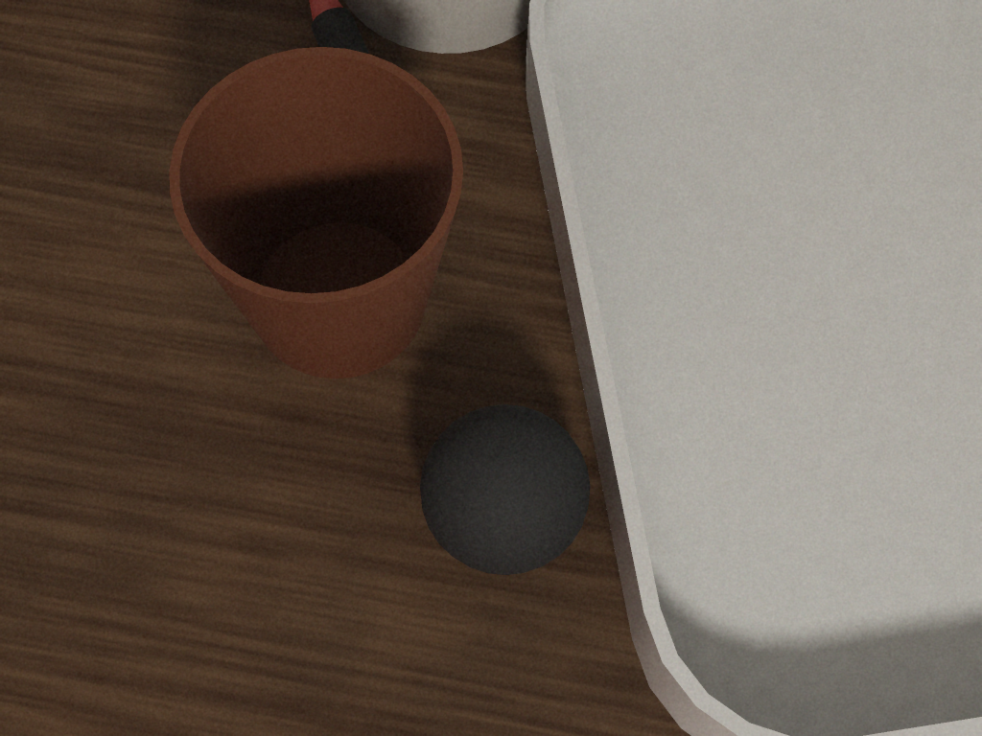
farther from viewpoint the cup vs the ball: the cup
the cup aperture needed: 8.4cm
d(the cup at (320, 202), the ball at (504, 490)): 13.4cm
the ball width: 5.1cm
